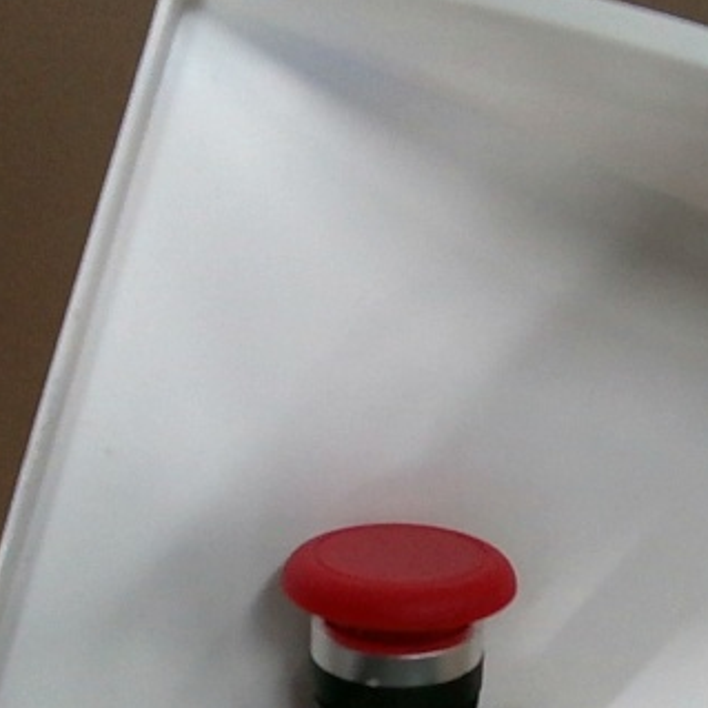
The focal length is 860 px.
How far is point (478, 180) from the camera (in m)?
0.15
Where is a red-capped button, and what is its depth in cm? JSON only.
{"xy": [398, 589], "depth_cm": 13.7}
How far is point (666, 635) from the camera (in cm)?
17.6
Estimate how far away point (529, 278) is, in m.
0.16
